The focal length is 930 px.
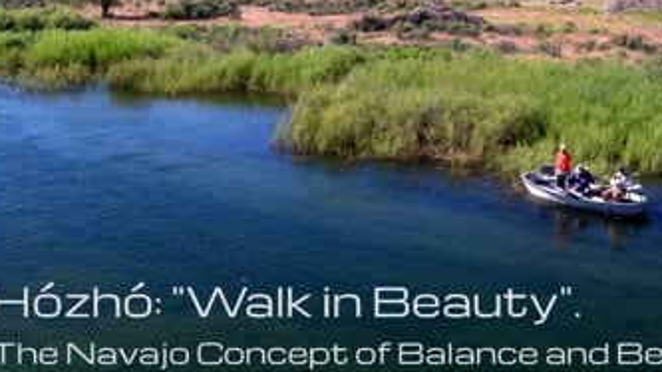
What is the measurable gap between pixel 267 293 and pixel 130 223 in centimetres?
462

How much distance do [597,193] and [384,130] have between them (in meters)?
6.93

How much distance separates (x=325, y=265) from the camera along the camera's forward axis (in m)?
17.7

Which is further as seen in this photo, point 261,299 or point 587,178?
point 587,178

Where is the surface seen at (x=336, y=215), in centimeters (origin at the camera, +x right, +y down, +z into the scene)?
(11, 65, 2060)

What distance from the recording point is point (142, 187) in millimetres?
22217

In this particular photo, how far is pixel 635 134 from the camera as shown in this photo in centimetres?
2456

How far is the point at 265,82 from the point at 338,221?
50.8ft

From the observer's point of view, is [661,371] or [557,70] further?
[557,70]

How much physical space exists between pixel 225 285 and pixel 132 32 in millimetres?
28147

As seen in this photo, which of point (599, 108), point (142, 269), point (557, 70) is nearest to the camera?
point (142, 269)

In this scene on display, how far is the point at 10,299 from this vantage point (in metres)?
15.6

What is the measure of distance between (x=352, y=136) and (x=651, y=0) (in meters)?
35.9

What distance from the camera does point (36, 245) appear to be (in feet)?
59.1

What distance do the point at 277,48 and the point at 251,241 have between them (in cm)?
2168

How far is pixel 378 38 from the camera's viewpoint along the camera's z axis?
44230 mm

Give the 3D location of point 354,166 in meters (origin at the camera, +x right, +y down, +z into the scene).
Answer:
(0.61, -0.53, 24.94)

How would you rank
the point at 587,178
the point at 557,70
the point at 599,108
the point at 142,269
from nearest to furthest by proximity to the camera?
1. the point at 142,269
2. the point at 587,178
3. the point at 599,108
4. the point at 557,70

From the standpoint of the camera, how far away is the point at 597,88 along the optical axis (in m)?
27.4

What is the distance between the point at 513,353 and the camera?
14.8 m

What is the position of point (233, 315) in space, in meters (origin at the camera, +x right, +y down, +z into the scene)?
(-1.62, 2.14, 15.42)

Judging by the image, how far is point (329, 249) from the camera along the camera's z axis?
1853cm

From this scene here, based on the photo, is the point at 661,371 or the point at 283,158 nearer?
the point at 661,371
